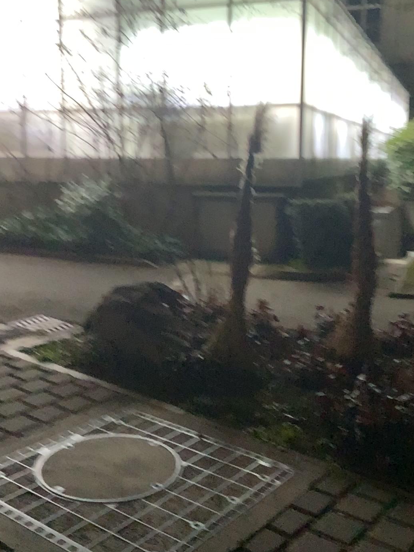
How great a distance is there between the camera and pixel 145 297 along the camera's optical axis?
4541mm

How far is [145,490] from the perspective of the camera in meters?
2.86

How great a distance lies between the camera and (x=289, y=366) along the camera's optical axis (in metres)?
4.25

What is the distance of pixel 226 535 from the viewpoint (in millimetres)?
2571

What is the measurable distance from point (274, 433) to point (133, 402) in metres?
0.88

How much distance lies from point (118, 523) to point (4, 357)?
2173 mm

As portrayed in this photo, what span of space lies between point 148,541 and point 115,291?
2388 millimetres

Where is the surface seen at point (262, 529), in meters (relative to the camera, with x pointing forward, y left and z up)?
(2.63, -0.23, -1.03)

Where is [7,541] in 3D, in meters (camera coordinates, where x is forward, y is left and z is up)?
(2.46, 0.75, -1.00)

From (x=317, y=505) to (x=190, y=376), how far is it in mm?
1543

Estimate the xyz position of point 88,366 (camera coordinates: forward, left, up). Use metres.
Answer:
(4.30, 0.79, -0.61)

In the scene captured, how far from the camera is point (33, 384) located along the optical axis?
4062 millimetres

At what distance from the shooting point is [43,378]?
4.16 m

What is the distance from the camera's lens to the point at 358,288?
171 inches

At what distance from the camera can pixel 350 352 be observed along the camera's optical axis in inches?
171

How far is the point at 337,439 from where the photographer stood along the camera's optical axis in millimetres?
3299
